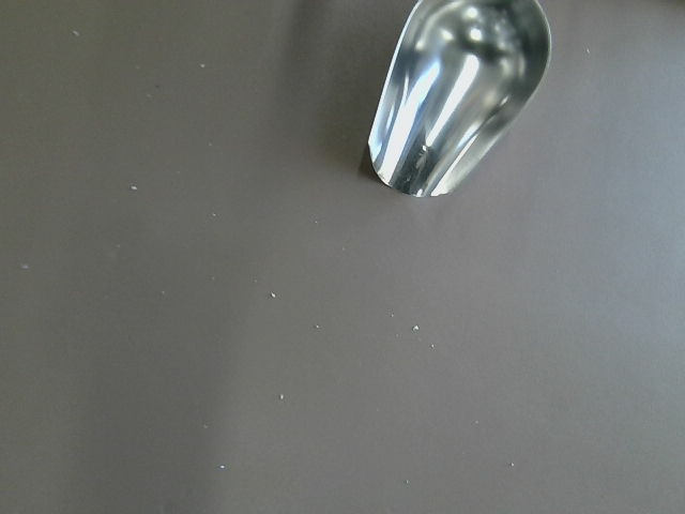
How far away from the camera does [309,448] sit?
0.336m

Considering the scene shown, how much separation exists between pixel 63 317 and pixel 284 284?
14.4 centimetres

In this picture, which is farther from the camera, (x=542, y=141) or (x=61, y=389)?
(x=542, y=141)

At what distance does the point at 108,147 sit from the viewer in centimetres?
32.9

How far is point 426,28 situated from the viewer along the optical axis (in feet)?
1.071

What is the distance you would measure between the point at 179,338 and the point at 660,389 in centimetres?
35.0

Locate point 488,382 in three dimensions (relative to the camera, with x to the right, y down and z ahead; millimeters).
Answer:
(103, 91, 352)

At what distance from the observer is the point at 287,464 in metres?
0.334

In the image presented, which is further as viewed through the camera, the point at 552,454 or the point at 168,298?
the point at 552,454

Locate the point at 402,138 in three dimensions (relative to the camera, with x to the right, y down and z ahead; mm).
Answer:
(40, -78, 332)

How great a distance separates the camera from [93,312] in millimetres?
324

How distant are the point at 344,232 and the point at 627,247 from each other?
21.3cm

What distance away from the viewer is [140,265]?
0.328 m

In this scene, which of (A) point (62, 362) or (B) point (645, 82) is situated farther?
(B) point (645, 82)

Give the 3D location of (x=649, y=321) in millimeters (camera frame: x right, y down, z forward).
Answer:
(227, 49, 368)

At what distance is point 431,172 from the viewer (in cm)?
33.2

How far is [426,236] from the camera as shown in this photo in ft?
1.152

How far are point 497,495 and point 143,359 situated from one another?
262 millimetres

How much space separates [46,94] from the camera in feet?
1.068

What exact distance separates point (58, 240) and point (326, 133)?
0.192 m

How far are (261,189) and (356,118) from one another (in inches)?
3.29
